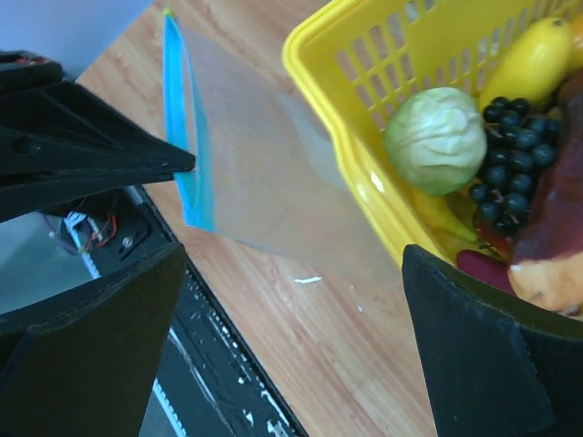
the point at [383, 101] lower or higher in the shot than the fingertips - Higher.
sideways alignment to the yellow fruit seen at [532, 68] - 21cm right.
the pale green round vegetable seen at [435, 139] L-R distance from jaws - 11cm right.
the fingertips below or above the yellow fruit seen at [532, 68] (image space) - Below.
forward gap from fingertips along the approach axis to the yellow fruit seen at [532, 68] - 24cm.
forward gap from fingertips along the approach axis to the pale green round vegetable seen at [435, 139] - 17cm.
